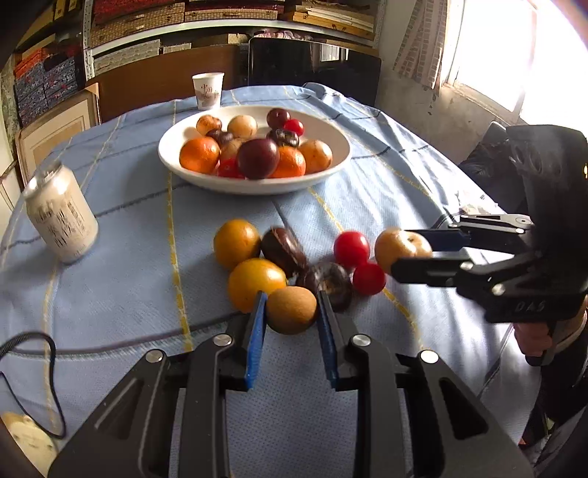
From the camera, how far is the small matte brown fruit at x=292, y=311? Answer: Around 10.5 cm.
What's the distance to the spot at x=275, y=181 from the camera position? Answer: Around 19.4 cm.
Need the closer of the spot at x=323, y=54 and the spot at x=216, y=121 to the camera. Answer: The spot at x=216, y=121.
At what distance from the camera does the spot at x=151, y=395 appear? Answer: Around 4.7 cm.
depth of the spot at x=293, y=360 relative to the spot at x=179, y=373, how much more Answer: Around 7.1 cm.
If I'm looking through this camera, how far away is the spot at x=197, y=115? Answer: Around 30.1 cm.
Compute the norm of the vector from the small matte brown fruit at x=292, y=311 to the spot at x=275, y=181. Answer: Around 12.5 cm.
